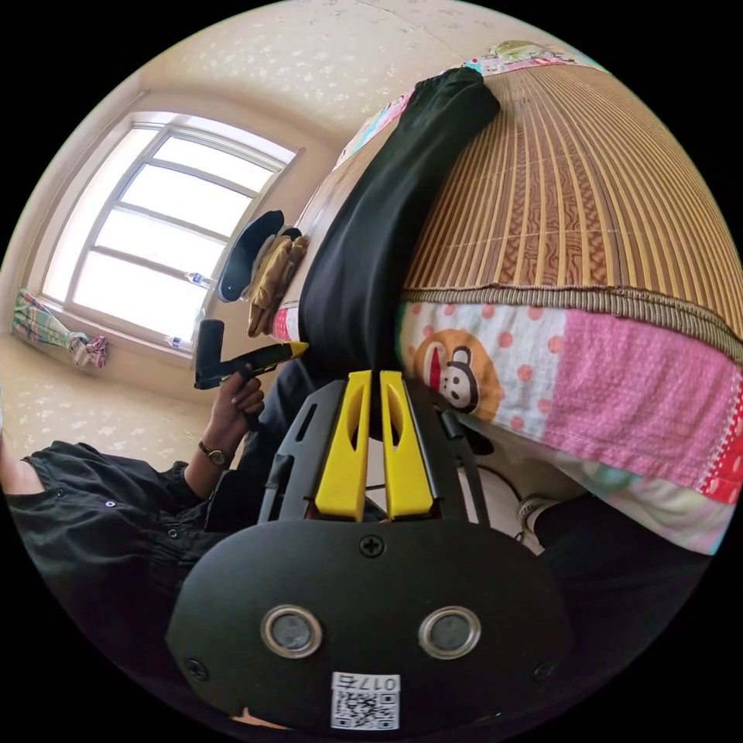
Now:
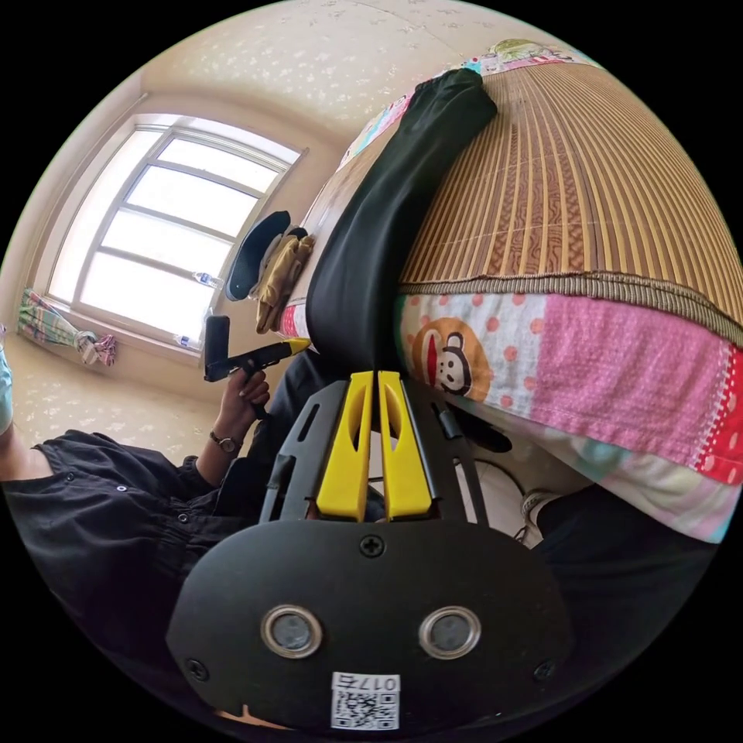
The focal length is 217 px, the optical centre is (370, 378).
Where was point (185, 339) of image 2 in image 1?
[177, 340]
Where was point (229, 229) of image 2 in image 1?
[223, 229]
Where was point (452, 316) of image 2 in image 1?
[459, 328]
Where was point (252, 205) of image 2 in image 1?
[246, 205]
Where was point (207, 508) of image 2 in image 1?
[197, 522]
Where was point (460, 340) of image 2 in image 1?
[467, 355]
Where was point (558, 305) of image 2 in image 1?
[579, 322]
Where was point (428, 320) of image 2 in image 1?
[431, 331]
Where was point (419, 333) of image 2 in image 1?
[421, 345]
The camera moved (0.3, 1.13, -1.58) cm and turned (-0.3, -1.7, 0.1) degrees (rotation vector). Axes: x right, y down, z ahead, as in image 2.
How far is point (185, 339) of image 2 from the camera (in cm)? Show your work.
In image 1: (177, 340)
Lens distortion: too large to triangulate
Depth by eye ~ 126.7 cm
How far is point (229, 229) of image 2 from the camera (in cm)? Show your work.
In image 1: (223, 229)
Lens distortion: too large to triangulate
Depth by eye ~ 128.6 cm
